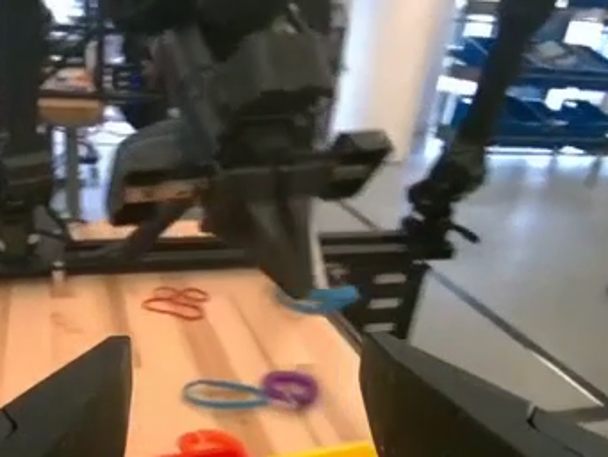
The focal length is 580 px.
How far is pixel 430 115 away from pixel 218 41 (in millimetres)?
4193

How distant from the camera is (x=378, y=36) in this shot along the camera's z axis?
405.6 centimetres

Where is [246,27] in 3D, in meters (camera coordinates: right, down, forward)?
(-0.036, -0.122, 0.358)

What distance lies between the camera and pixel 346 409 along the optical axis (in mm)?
540

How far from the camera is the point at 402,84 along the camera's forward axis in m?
4.19

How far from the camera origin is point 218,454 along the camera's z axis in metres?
0.38

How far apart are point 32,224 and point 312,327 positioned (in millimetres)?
364

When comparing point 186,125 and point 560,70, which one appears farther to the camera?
point 560,70

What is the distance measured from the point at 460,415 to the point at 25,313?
24.63 inches

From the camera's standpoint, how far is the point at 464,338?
241.0cm

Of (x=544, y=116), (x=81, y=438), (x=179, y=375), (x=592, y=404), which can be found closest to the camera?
(x=81, y=438)

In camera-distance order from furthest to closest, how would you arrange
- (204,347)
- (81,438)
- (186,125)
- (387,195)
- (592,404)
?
(387,195) → (592,404) → (204,347) → (186,125) → (81,438)

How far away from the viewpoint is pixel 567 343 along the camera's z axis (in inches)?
97.80

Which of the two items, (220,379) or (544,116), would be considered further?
(544,116)

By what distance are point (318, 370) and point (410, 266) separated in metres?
0.35

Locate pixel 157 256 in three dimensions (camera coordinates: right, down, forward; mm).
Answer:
(-197, 37, 760)

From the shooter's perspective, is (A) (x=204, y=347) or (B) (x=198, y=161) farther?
(A) (x=204, y=347)

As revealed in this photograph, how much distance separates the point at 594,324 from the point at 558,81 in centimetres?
268.3

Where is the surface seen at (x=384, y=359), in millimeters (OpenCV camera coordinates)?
(13, 22, 99)

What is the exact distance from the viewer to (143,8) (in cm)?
38.1

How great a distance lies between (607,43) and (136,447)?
17.721ft

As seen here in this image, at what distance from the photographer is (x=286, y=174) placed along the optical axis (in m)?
0.34

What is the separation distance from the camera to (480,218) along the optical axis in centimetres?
388.7
